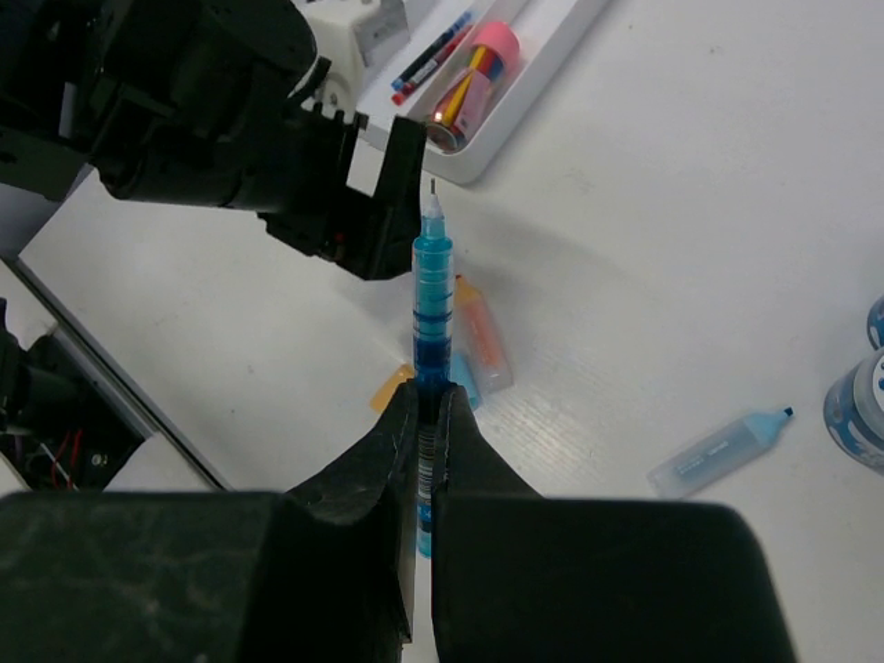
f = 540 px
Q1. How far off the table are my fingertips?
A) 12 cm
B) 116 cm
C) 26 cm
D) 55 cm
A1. C

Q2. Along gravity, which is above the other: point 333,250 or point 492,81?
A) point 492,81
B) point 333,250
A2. B

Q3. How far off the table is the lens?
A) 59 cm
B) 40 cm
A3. B

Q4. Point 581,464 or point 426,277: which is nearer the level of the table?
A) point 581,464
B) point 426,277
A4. A

